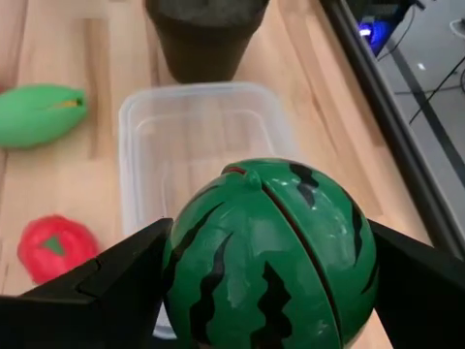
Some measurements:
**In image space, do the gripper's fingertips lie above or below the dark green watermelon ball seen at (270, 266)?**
above

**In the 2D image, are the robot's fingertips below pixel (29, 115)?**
yes

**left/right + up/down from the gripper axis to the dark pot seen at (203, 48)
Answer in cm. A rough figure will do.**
4 cm left, 6 cm up

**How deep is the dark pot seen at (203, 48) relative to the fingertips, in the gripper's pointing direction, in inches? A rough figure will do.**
8 in

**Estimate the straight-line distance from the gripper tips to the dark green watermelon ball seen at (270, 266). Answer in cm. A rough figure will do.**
4 cm

